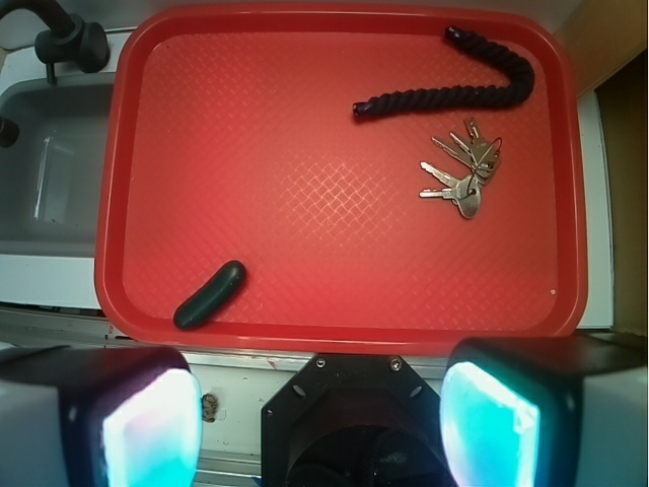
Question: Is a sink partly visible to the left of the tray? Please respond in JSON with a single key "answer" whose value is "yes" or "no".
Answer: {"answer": "yes"}

Question: What depth does the camera see the keys at (469, 193) at?
Answer: Roughly 28.9 centimetres

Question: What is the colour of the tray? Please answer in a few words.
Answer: Red

Question: Now find how far the spot at pixel (645, 316) is from the keys at (469, 193).
Answer: Roughly 18.3 centimetres

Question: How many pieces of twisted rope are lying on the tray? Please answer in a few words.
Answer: One

